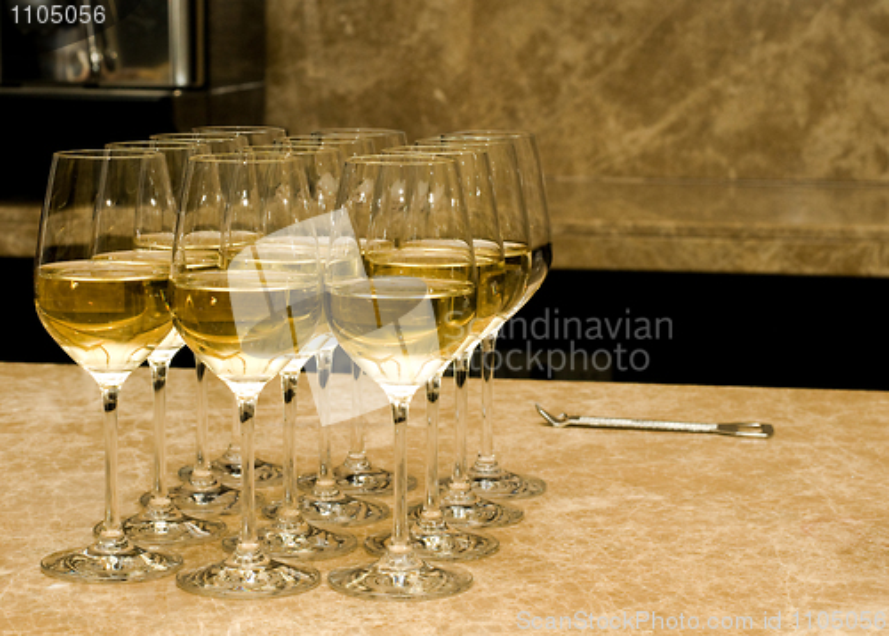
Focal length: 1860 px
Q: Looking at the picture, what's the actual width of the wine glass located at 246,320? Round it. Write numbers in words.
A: seven centimetres
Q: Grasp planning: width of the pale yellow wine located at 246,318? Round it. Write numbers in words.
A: seven centimetres
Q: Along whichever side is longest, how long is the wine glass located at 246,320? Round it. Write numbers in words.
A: twenty-two centimetres
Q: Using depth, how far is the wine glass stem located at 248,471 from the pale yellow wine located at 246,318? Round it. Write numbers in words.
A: eight centimetres
